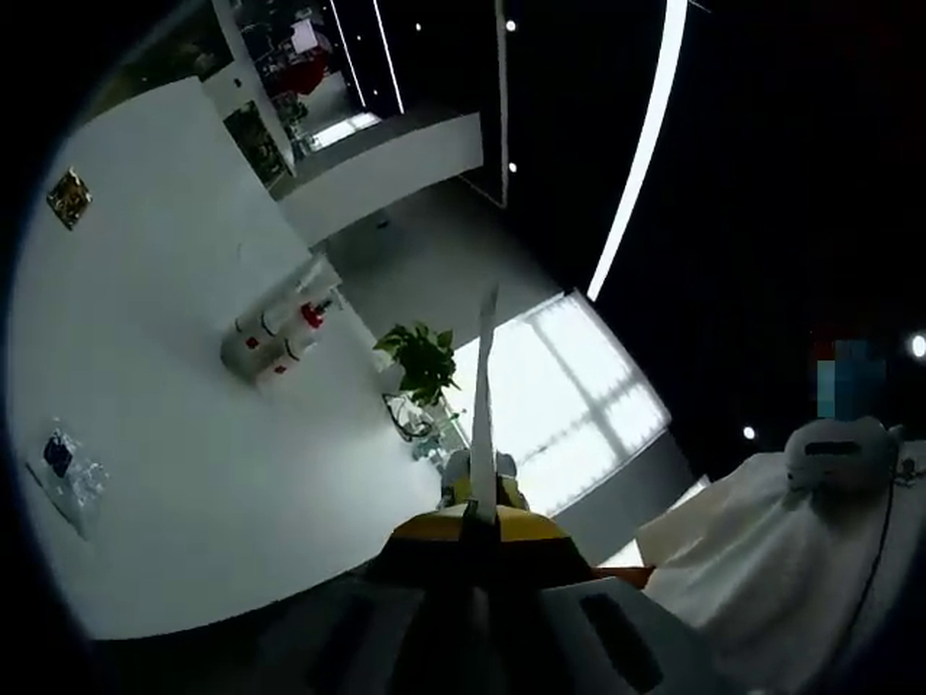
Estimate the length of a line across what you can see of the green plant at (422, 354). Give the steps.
True span ≈ 30.5 cm
Edges: (406, 327), (442, 387)
Apparent span = √((442 - 406)² + (387 - 327)²) = 70 px
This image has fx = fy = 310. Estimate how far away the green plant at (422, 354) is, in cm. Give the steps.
Distance from the camera = focal length · true span / apparent span = 310 · 30.5 / 70 = 135.1 cm
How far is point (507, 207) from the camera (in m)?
3.379
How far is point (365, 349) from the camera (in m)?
1.307
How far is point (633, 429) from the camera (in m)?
2.606
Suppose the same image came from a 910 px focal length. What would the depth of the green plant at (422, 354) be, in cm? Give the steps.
Distance from the camera = focal length · true span / apparent span = 910 · 30.5 / 70 = 396.5 cm
